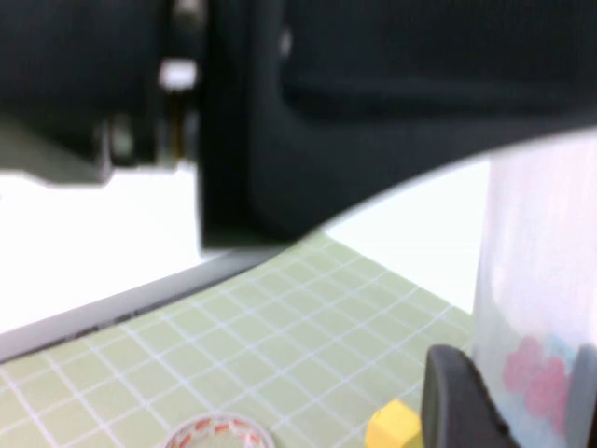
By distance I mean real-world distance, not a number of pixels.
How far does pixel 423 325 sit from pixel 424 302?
1.59 inches

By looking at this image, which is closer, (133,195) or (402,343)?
(402,343)

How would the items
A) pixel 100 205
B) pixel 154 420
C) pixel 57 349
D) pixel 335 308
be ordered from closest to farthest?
pixel 154 420, pixel 57 349, pixel 335 308, pixel 100 205

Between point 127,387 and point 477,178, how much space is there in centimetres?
37.8

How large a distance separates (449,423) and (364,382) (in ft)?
1.425

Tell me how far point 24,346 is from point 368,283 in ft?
1.173

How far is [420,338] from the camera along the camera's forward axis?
560mm

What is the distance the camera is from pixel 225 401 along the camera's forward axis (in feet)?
1.539

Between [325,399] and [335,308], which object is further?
[335,308]

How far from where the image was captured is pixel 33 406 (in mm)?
461

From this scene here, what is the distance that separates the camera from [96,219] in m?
0.668

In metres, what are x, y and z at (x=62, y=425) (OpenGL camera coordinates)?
(-0.177, -0.151, -0.441)

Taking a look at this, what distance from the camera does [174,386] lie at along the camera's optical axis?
1.577ft

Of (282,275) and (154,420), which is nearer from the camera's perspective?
(154,420)

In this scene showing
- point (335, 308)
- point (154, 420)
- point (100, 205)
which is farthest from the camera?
point (100, 205)

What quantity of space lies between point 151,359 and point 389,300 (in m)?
0.257

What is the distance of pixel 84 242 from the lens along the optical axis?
63.5cm

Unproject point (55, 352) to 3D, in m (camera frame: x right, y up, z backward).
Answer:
(-0.217, -0.112, -0.524)

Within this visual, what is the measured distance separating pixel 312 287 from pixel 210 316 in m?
0.122

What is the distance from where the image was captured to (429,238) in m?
0.620

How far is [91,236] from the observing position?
0.643 meters

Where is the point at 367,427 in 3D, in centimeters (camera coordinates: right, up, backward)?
(6.2, -15.9, -45.8)

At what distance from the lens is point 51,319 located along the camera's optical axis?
548 mm
